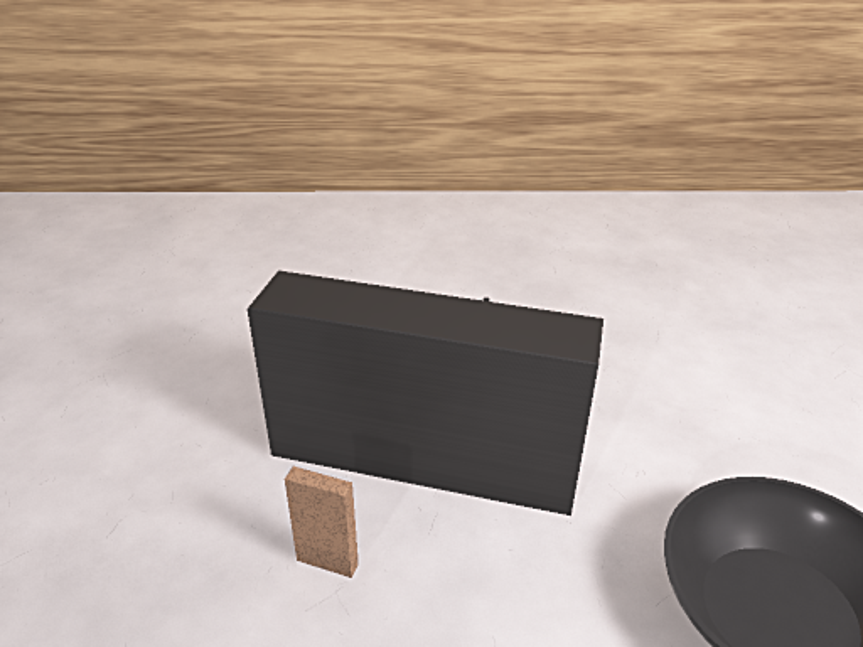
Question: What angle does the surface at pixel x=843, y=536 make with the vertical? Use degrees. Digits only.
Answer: 37

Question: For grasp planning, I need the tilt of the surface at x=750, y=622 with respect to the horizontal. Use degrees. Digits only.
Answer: 0

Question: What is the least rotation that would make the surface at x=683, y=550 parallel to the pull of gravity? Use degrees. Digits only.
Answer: 38

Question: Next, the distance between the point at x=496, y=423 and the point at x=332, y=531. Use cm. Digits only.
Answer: 11.1

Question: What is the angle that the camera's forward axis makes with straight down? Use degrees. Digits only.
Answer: 54

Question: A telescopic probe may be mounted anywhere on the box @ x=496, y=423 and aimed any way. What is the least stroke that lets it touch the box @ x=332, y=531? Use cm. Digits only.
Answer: 6.4

